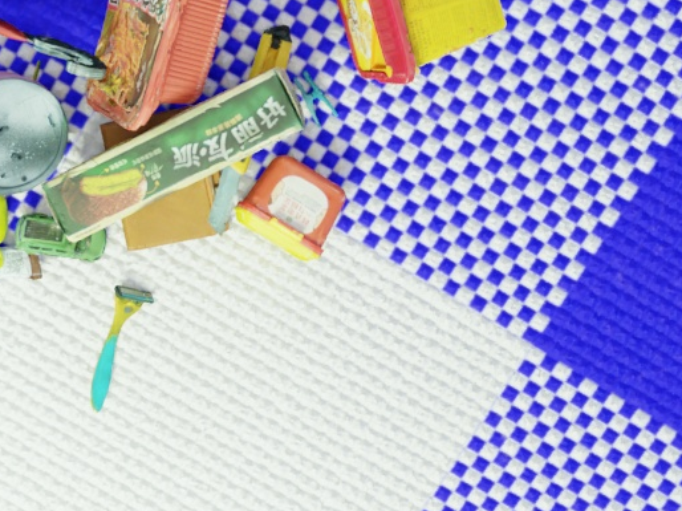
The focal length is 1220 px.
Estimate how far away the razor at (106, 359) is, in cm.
123.0
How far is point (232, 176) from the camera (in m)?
1.173
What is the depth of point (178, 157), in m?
1.091
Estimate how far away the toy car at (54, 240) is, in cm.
120.4
